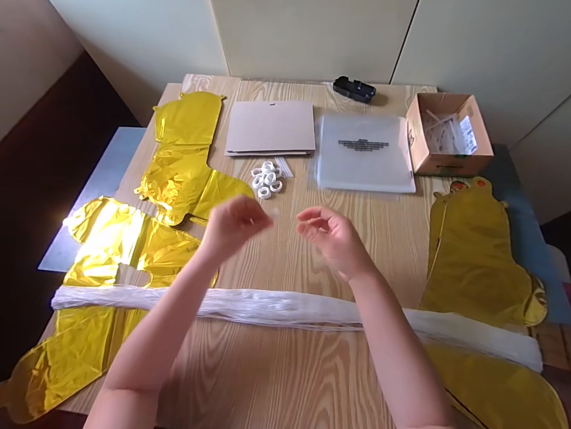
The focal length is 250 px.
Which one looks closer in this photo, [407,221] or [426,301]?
[426,301]

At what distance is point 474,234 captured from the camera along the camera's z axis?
486 mm

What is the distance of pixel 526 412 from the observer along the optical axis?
356 millimetres

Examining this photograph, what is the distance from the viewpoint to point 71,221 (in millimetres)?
556

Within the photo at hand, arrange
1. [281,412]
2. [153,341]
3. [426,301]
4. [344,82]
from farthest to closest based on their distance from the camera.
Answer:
[344,82] → [426,301] → [281,412] → [153,341]

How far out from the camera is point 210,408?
37.2 centimetres

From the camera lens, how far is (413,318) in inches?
15.93

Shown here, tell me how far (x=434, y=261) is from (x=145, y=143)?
2.347 feet

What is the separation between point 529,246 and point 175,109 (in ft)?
2.912

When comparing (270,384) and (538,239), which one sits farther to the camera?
(538,239)

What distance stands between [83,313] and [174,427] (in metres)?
0.258

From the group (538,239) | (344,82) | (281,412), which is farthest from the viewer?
(344,82)

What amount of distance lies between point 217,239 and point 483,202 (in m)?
0.540

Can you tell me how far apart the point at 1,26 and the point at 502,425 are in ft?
4.780

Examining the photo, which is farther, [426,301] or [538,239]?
[538,239]

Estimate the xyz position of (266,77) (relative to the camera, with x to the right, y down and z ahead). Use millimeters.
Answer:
(-55, -404, 728)

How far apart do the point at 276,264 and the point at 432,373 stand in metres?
0.280

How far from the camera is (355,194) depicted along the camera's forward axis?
0.537m

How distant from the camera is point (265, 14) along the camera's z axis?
1.971ft

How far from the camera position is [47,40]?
815 mm

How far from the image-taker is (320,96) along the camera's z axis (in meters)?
0.682

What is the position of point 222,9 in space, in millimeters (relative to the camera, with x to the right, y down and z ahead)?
(-151, -486, 584)

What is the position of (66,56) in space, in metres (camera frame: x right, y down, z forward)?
(-0.780, -0.561, 0.876)
